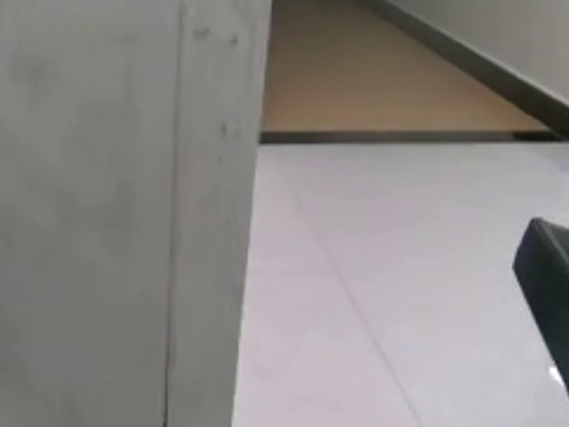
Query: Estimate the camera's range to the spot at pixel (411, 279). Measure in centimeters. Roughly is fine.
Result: 143 centimeters
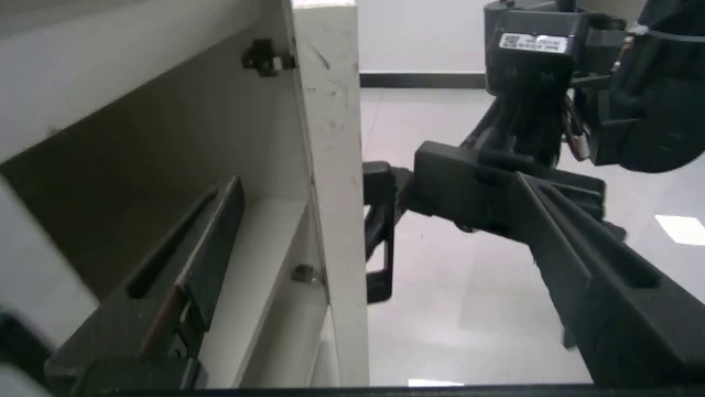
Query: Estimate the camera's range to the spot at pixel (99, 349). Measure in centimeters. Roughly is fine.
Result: 7 centimeters
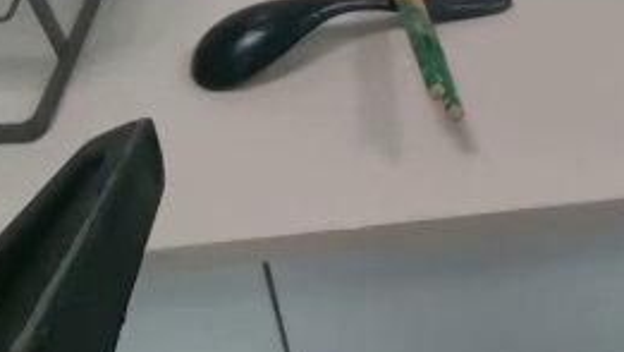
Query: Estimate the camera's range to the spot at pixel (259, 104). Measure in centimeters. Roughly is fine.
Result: 34 centimeters
